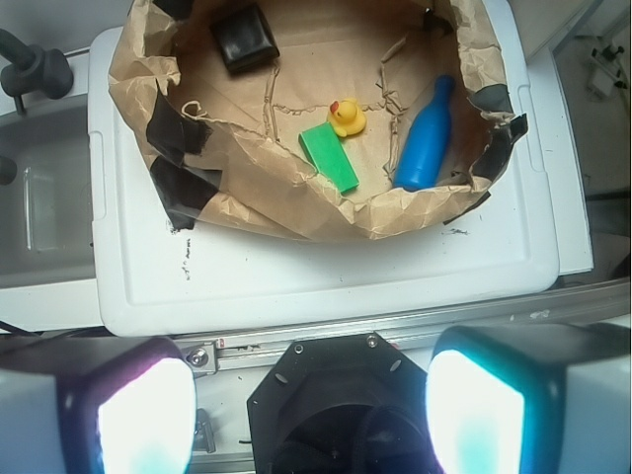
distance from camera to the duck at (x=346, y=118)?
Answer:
27.0 centimetres
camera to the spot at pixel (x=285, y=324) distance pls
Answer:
28.0 centimetres
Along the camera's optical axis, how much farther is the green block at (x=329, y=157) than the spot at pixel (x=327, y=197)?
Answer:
8.9 centimetres
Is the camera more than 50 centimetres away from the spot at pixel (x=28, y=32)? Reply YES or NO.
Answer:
NO
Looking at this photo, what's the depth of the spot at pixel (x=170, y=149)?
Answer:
20.4 centimetres
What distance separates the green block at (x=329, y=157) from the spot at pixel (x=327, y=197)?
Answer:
10.1 centimetres
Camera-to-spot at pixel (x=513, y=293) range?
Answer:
27.4 centimetres
